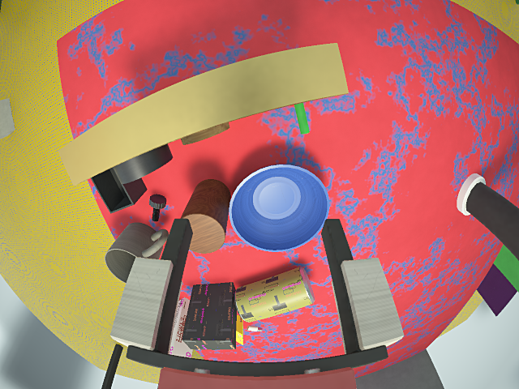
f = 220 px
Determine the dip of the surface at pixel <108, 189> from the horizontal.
90°
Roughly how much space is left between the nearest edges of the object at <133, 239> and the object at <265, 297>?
13.5 centimetres
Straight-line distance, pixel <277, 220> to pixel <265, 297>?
12.4 centimetres
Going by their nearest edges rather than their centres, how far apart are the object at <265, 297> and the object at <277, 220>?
6.2 centimetres
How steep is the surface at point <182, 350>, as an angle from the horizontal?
90°
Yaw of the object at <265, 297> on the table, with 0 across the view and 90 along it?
25°
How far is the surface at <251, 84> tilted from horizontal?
0°
